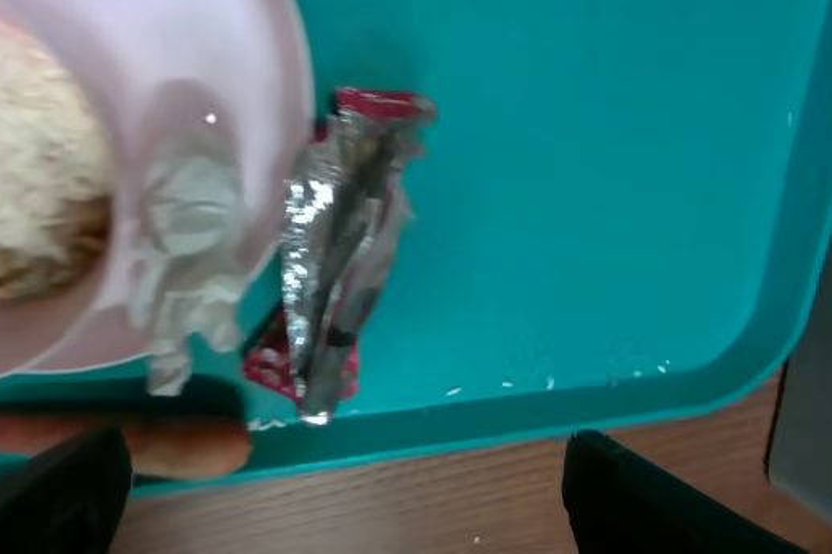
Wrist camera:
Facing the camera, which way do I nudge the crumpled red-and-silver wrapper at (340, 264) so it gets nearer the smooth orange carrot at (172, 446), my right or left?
Right
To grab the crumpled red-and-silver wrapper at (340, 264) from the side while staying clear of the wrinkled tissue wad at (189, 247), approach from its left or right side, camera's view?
Right
